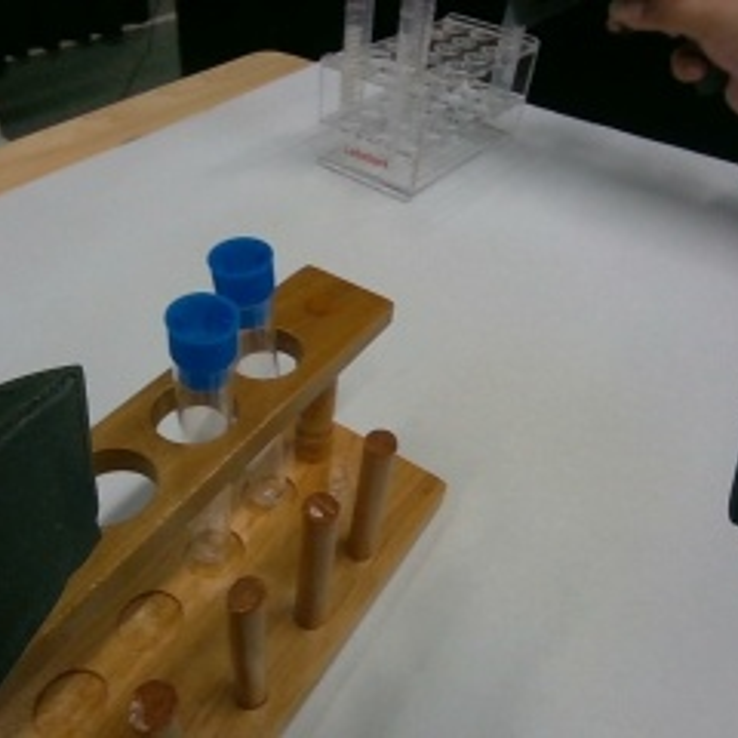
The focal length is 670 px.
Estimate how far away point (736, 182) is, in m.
0.496
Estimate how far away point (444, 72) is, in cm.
43.1
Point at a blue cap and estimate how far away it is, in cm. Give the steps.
Position in the image: (198, 315)
Edge pixels: (202, 293), (202, 388)
Size in the image = 388 - 293 = 95 px
Physical size ≈ 2.2 cm
Depth = focal length * physical size / size in the image = 670 * 2.2 / 95 = 15.5 cm
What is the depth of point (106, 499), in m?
0.254
